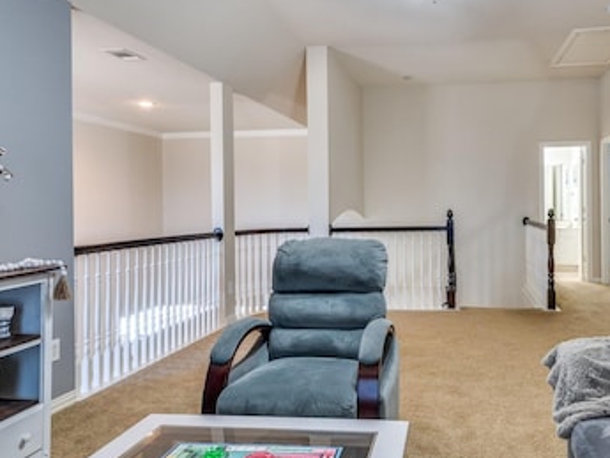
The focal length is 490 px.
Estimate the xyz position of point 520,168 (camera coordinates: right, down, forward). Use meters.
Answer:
(3.09, -0.86, 6.48)

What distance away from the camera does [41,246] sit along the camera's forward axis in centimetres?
300

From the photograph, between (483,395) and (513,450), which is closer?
(513,450)

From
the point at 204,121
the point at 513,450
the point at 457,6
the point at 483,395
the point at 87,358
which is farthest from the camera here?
the point at 204,121

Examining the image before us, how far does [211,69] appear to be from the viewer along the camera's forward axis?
14.3 feet

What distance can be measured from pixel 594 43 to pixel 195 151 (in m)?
6.53

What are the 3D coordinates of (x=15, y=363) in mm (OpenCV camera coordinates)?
(-1265, 605, 2476)

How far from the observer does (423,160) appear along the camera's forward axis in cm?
690

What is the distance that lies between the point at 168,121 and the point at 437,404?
20.5ft

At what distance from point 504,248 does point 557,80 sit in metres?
2.50

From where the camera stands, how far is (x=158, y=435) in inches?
68.3

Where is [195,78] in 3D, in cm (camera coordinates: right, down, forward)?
(-92, -134, 456)

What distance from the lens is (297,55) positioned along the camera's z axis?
5490 millimetres

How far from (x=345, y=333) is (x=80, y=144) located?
6207mm

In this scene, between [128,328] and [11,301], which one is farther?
[128,328]

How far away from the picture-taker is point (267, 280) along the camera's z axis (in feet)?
19.6

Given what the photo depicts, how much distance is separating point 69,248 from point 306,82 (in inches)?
140

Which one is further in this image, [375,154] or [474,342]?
[375,154]

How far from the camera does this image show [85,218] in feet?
25.2

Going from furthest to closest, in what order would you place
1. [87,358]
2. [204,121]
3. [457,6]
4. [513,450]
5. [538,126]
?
[204,121] > [538,126] > [457,6] > [87,358] > [513,450]

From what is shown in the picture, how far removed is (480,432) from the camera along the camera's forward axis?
2.45m

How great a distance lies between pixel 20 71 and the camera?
9.33 feet

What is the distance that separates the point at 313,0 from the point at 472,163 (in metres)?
3.52
